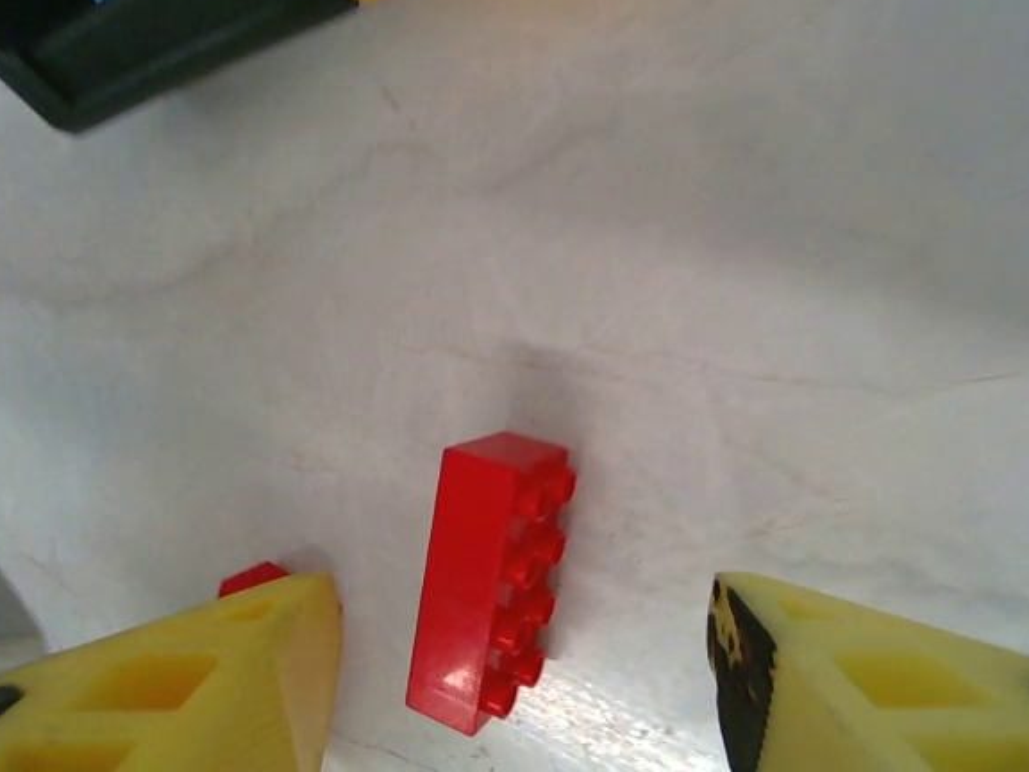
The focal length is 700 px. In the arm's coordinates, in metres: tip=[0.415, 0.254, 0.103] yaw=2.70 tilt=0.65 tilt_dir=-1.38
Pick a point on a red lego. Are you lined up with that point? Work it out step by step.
Red lego: at (506, 486)
Where the gripper would land if lowered straight down: (665, 505)
Gap right in the picture ≈ -0.028 m
Gap up in the picture ≈ 0.008 m
Picture right, in the arm's axes = (cos(yaw), sin(yaw)) = (cos(2.70), sin(2.70)) = (-0.904, 0.427)
Picture up, in the arm's axes = (-sin(yaw), cos(yaw)) = (-0.427, -0.904)
Move = gap right · picture right + gap up · picture up = -0.028 · (-0.904, 0.427) + 0.008 · (-0.427, -0.904) = (0.022, -0.019) m
New position = tip + move = (0.415, 0.254) + (0.022, -0.019) = (0.437, 0.235) m
Length of the move = √(0.022² + (-0.019)²) = 0.029 m
Lined up (within 0.02 m)? 0.029 ≥ 0.02, so no
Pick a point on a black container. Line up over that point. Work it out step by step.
Black container: at (81, 58)
Where the gripper would land if lowered straight down: (665, 505)
Gap right in the picture ≈ -0.156 m
Gap up in the picture ≈ 0.126 m
Picture right, in the arm's axes = (cos(yaw), sin(yaw)) = (cos(2.70), sin(2.70)) = (-0.904, 0.427)
Picture up, in the arm's axes = (-sin(yaw), cos(yaw)) = (-0.427, -0.904)
Move = gap right · picture right + gap up · picture up = -0.156 · (-0.904, 0.427) + 0.126 · (-0.427, -0.904) = (0.087, -0.181) m
New position = tip + move = (0.415, 0.254) + (0.087, -0.181) = (0.502, 0.073) m
Length of the move = √(0.087² + (-0.181)²) = 0.201 m
Lined up before the move (within 0.02 m)? 0.201 ≥ 0.02, so no
